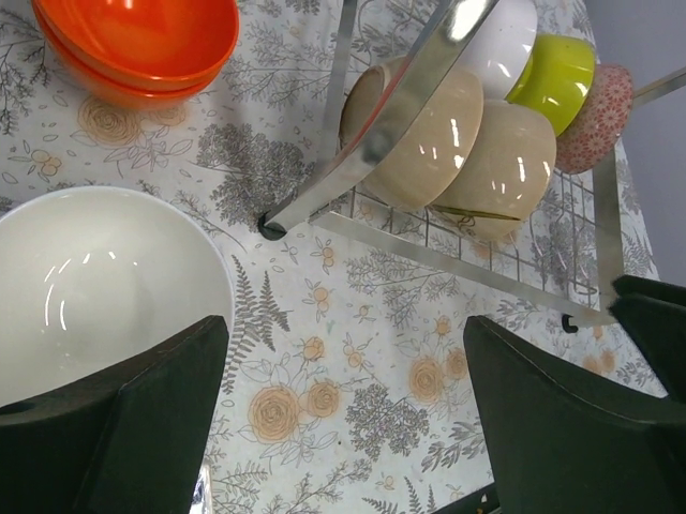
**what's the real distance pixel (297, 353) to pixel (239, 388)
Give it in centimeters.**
5.1 cm

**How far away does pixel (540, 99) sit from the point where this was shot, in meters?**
0.411 m

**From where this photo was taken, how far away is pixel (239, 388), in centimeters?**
32.6 cm

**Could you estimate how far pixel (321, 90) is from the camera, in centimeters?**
42.3 cm

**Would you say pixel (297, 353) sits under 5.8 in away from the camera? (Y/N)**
N

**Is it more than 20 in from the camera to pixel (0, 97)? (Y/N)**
N

